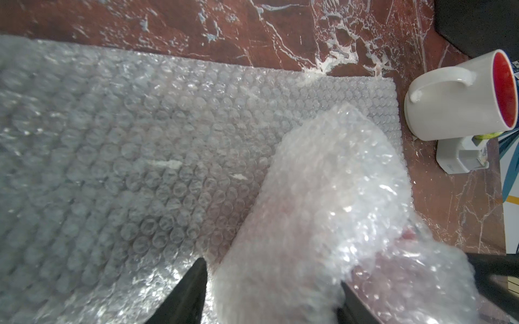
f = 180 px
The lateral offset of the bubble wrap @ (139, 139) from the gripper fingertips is 78 millimeters to the left.
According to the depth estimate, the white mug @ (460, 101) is 204 millimeters from the camera.
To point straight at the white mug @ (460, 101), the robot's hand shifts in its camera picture up.
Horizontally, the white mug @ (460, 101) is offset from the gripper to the right.
